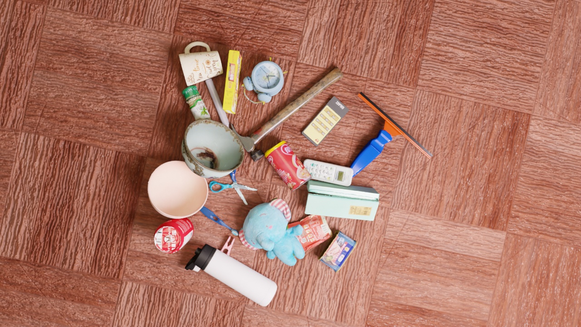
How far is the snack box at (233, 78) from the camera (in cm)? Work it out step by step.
Opposite edges: (236, 50), (228, 113)
Real size across the view ≈ 16.4 cm
Size in pixels = √((236 - 228)² + (113 - 50)²) = 64 px
Focal length ≈ 420 px
Depth = focal length × real size / size in pixels = 420 × 16.4 / 64 = 107.6 cm
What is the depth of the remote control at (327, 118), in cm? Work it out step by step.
Opposite edges: (342, 102), (308, 139)
Real size across the view ≈ 13.4 cm
Size in pixels = √((342 - 308)² + (139 - 102)²) = 50 px
Depth = focal length × real size / size in pixels = 420 × 13.4 / 50 = 112.6 cm
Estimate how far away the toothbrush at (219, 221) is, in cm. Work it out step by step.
Opposite edges: (201, 208), (237, 235)
Real size across the view ≈ 12.0 cm
Size in pixels = √((237 - 201)² + (235 - 208)²) = 45 px
Depth = focal length × real size / size in pixels = 420 × 12.0 / 45 = 112.0 cm
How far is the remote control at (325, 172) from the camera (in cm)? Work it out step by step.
Opposite edges: (303, 164), (353, 175)
Real size across the view ≈ 13.5 cm
Size in pixels = √((353 - 303)² + (175 - 164)²) = 51 px
Depth = focal length × real size / size in pixels = 420 × 13.5 / 51 = 111.2 cm
